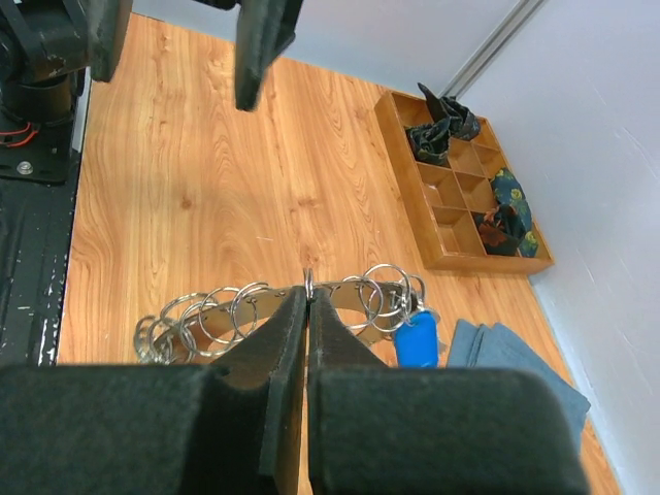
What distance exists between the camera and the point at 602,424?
616 millimetres

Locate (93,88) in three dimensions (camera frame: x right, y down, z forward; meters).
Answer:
(-0.301, -0.202, 0.512)

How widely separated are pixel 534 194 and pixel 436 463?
2.728ft

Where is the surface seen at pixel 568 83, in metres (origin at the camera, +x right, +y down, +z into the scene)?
(0.433, -0.290, 0.712)

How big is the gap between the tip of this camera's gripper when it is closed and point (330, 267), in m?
0.39

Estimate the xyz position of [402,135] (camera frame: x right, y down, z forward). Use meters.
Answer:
(0.130, -0.187, 0.688)

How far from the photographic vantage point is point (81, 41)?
376 millimetres

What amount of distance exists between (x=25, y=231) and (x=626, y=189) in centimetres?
80.1

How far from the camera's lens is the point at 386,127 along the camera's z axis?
0.73 meters

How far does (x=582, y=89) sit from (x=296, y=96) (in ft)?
1.63

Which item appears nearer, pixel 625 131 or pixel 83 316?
pixel 83 316

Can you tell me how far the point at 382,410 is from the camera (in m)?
0.03

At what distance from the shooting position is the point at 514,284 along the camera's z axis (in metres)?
0.70

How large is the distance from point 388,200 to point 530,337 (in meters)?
0.32

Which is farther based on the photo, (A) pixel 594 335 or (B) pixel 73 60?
(A) pixel 594 335

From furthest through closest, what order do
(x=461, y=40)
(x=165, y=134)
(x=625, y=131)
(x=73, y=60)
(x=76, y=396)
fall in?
(x=461, y=40)
(x=625, y=131)
(x=165, y=134)
(x=73, y=60)
(x=76, y=396)

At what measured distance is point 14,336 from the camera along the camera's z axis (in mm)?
348

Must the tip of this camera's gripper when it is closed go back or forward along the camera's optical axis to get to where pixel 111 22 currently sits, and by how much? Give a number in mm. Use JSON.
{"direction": "back", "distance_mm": 47}

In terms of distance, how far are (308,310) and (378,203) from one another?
1.762 feet

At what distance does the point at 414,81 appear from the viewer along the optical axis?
90.8cm

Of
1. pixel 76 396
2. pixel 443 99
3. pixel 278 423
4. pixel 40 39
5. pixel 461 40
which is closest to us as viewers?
pixel 76 396

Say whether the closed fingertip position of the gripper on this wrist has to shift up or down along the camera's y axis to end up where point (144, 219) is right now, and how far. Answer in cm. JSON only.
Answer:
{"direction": "up", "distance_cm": 4.9}

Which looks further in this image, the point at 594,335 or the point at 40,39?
the point at 594,335

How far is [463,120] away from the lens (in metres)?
0.74

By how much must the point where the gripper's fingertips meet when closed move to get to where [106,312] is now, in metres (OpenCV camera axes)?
(-0.209, 0.047, 0.241)

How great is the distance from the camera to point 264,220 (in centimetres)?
52.9

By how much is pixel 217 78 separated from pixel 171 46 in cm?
8.3
